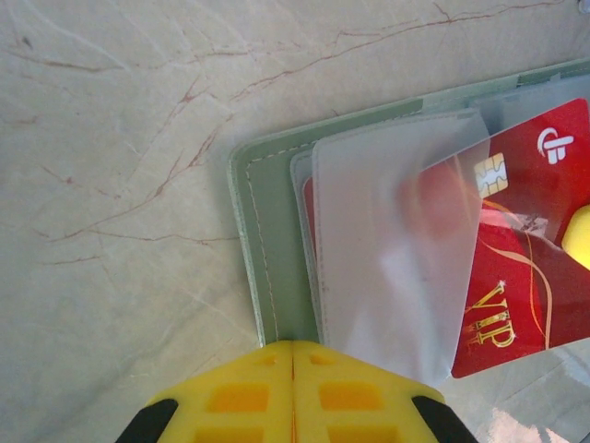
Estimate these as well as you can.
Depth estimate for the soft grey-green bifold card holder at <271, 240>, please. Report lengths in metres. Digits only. 0.083
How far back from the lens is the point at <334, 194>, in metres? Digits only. 0.084
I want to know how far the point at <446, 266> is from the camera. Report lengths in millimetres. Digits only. 105
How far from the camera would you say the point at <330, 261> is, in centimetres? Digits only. 8.8
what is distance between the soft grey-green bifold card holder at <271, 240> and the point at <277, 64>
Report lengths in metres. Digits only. 0.038
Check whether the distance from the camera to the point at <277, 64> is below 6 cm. No
